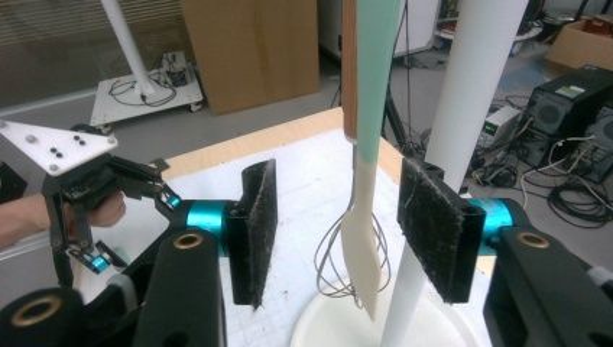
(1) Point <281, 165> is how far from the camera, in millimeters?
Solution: ~604 millimeters
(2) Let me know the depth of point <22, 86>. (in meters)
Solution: ~2.144 meters
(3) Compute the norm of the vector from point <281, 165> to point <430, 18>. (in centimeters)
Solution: ~223.3 centimeters
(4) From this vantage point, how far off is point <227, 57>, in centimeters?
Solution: ~177.3 centimeters
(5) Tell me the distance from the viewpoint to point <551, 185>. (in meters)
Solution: ~1.391 meters
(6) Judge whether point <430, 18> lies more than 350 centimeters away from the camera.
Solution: Nope
